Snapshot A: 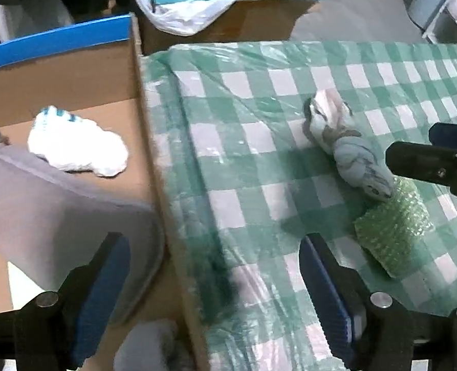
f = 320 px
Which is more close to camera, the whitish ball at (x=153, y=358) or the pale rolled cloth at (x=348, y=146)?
It looks like the whitish ball is nearer.
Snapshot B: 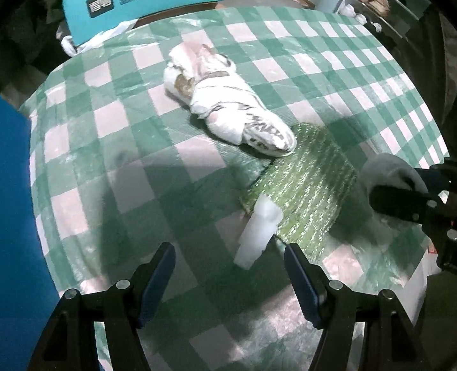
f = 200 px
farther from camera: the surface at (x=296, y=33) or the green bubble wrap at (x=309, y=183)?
The surface at (x=296, y=33).
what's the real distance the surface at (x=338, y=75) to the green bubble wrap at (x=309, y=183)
Around 18.7 cm, point to point.
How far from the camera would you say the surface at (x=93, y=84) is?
Maybe 14.9 cm.
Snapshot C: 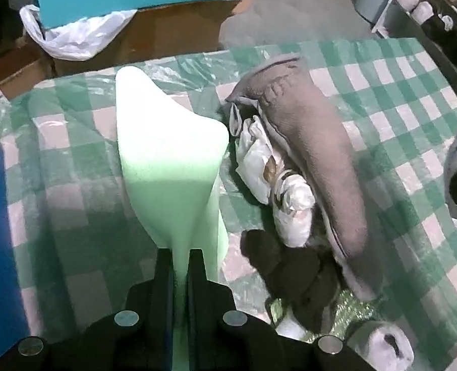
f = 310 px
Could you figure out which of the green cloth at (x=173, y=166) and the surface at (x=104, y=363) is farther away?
The green cloth at (x=173, y=166) is further away.
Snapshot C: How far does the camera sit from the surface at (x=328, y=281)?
The depth is 20.4 cm.
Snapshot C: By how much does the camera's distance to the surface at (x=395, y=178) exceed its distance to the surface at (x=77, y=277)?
Around 13.2 cm, I think.
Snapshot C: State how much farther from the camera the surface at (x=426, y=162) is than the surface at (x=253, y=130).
That's about 9.4 cm.
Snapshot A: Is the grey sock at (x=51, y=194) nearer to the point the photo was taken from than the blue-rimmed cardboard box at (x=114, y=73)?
Yes
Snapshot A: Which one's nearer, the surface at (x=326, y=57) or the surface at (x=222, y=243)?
The surface at (x=222, y=243).
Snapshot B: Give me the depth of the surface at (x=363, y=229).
Looks like 14.7 cm.
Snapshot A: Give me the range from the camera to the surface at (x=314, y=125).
The camera is 31.9 cm from the surface at (x=314, y=125).
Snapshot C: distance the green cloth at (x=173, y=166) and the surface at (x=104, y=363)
About 9.6 cm, straight-line.
